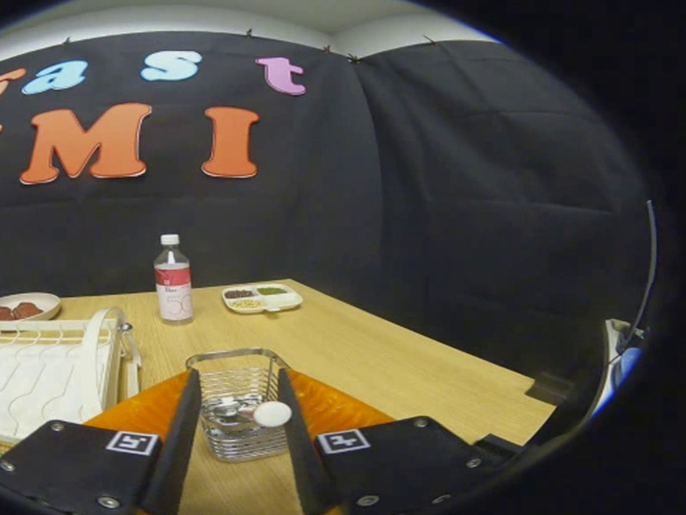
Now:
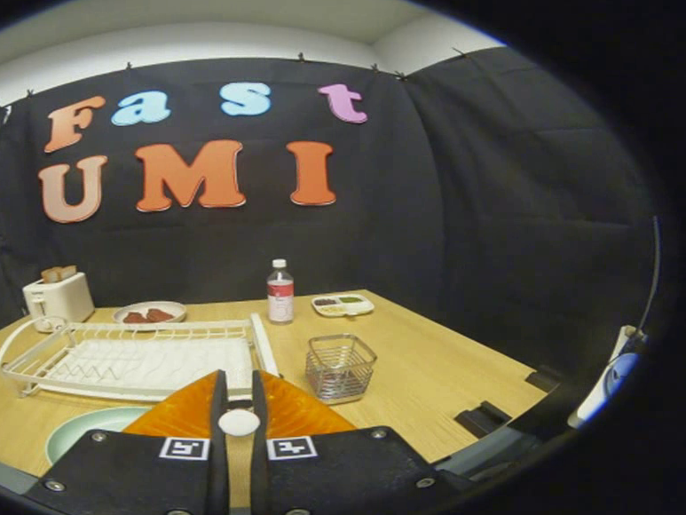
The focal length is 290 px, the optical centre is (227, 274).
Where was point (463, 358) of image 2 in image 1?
[435, 367]
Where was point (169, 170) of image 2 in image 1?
[62, 136]
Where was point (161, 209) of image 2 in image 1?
[46, 181]
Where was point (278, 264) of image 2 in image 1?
[168, 240]
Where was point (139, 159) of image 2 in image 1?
[34, 126]
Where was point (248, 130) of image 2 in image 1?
[164, 95]
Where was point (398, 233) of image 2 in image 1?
[332, 216]
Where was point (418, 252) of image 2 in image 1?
[354, 239]
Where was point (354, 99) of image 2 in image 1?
[295, 72]
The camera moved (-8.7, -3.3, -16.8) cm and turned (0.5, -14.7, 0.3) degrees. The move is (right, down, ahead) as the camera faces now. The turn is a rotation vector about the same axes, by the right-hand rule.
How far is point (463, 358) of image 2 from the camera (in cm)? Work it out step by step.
In image 1: (435, 367)
Lens distortion: too large to triangulate
Estimated depth ≈ 39.2 cm
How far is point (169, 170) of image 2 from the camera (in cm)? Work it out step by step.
In image 1: (62, 136)
Lens distortion: too large to triangulate
Estimated depth ≈ 86.8 cm
